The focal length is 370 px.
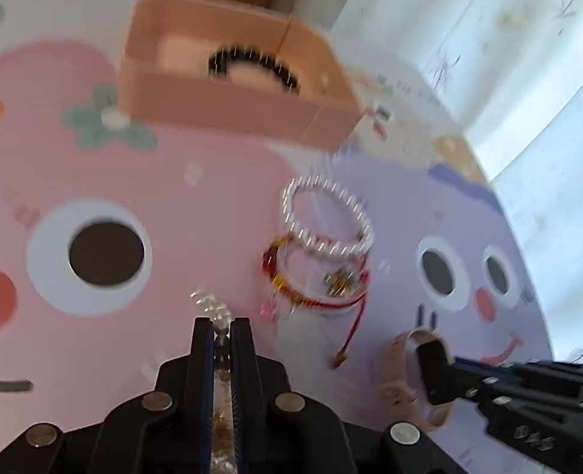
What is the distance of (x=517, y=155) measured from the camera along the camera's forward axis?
0.395 m

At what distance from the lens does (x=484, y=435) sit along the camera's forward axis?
23.4 cm

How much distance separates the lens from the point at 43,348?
0.140 metres

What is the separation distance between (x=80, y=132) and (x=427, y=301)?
0.277 metres

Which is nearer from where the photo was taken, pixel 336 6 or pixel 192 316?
pixel 192 316

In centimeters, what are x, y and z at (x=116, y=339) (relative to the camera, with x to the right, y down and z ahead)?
(-8.3, 5.1, 16.0)

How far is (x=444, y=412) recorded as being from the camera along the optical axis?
0.224 m

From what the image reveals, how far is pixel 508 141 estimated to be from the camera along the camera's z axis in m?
0.407

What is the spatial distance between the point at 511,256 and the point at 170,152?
373 mm

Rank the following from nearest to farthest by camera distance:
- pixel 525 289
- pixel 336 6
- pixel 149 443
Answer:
pixel 149 443 < pixel 525 289 < pixel 336 6

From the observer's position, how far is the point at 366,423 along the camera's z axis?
7.77 inches

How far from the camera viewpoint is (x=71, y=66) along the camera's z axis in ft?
0.765

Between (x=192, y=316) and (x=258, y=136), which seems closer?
(x=192, y=316)

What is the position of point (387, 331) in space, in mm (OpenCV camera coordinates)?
(66, 62, 237)

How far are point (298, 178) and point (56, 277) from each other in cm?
17.4

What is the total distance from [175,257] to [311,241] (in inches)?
3.30

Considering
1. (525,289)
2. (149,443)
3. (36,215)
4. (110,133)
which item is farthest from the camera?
(525,289)

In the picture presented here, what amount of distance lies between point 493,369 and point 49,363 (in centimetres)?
24.5

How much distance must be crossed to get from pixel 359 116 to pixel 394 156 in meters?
0.094

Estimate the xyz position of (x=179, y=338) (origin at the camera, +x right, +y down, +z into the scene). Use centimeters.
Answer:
(-5.5, 5.2, 17.5)

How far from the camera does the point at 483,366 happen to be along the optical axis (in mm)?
201

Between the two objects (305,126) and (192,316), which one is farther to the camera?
(305,126)

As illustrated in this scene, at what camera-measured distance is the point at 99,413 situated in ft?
0.456
